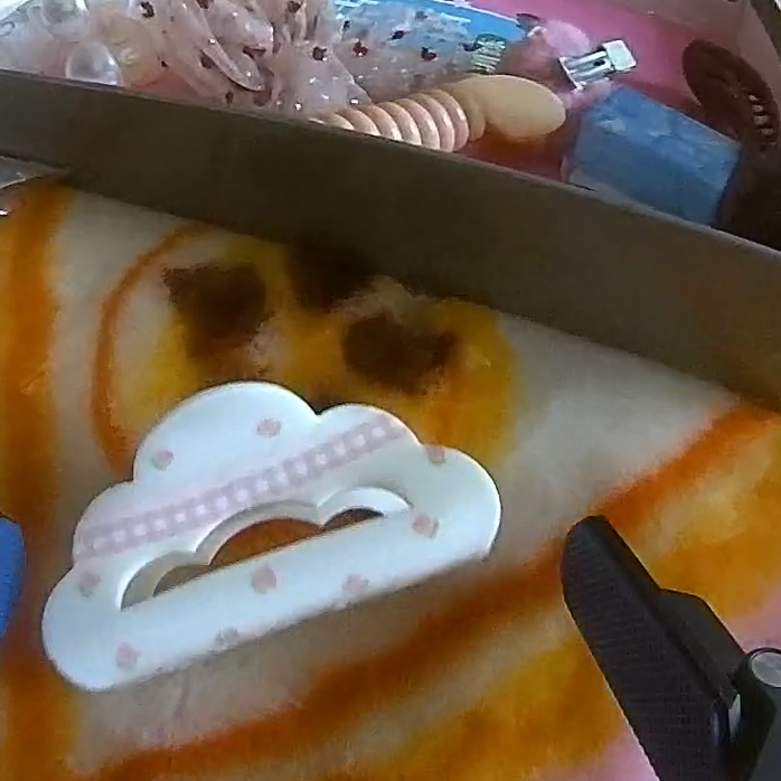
[request] in this photo, which way does the white cloud-shaped hair clip have to slide to end up at the blue block near (647, 149): right or left?
[reply] Right.
[request] Does the white cloud-shaped hair clip measure less than 7 centimeters in width?
[reply] Yes.
[request] What 3D move in camera directions (left/right, up/down, forward/back) takes the white cloud-shaped hair clip near (278, 552) to the position of the shallow grey box near (412, 205)? No need to be exact.
[reply] 3 centimeters right, then 6 centimeters up, then 3 centimeters forward.
